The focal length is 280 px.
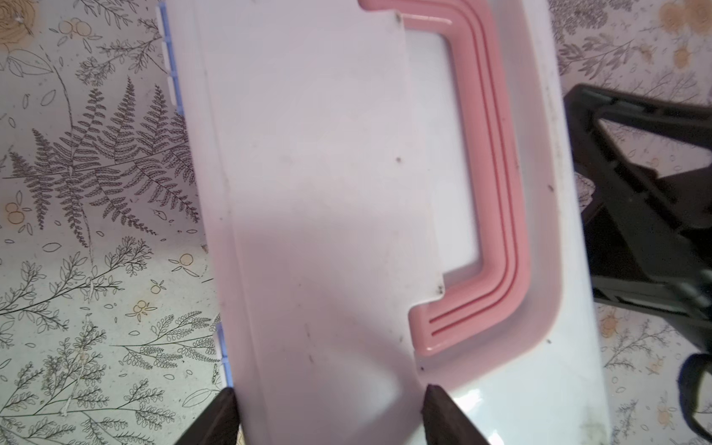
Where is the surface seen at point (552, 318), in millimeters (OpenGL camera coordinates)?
(74, -35, -113)

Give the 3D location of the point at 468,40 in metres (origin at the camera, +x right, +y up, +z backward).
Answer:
(0.040, 0.061, -0.111)

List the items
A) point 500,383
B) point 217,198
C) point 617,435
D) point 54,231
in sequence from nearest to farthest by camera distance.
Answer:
point 217,198 < point 500,383 < point 54,231 < point 617,435

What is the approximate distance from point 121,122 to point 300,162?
18.2cm

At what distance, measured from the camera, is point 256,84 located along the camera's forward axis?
8.4 cm

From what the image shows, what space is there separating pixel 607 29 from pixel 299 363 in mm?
398

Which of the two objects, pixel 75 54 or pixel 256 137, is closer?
pixel 256 137

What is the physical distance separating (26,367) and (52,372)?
0.052ft

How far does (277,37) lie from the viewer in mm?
87

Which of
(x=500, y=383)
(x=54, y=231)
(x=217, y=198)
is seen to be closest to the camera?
(x=217, y=198)

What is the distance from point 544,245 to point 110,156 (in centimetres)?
25.4

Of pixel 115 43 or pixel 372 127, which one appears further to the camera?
pixel 115 43

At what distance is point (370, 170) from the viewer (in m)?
0.093

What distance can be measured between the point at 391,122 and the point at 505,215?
5.4cm

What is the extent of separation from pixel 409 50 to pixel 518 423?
13.4 cm

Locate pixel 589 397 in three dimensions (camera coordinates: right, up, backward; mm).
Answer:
(90, -64, -115)

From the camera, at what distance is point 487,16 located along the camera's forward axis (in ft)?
0.366

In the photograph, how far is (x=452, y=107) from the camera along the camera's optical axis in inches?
4.45

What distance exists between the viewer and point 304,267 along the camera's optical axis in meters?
0.085

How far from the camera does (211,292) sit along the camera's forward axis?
19.4cm

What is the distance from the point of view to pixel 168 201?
0.626 ft

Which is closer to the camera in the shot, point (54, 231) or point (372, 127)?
point (372, 127)

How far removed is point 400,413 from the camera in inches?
3.56
